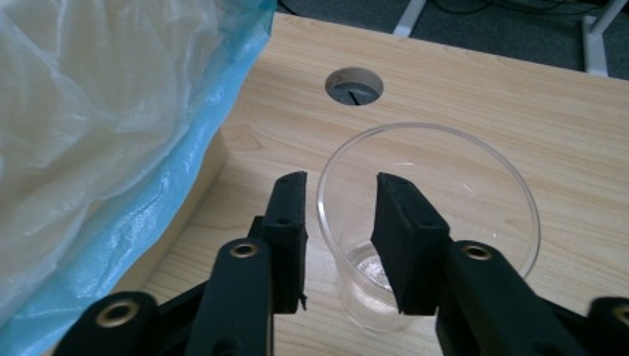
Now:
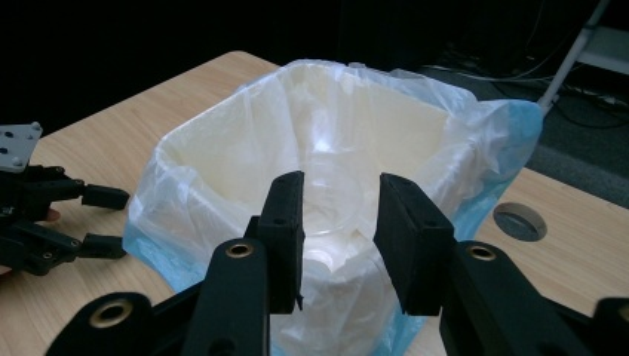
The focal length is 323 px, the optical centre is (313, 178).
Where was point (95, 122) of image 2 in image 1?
out of view
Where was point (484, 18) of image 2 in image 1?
out of view
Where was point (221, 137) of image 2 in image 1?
out of view
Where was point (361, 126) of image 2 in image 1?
out of view
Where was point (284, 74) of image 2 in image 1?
out of view
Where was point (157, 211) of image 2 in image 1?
out of view
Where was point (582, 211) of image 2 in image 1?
[419, 60]
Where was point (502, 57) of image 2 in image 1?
out of view
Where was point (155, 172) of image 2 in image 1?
out of view
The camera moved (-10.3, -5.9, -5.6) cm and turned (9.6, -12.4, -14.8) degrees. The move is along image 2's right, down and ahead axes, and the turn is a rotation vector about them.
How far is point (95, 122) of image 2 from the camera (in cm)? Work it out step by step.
In image 1: out of view, so can't triangulate
Estimated depth: about 46.6 cm
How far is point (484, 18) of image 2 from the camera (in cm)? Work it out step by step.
In image 1: out of view, so can't triangulate
Estimated depth: about 167.0 cm
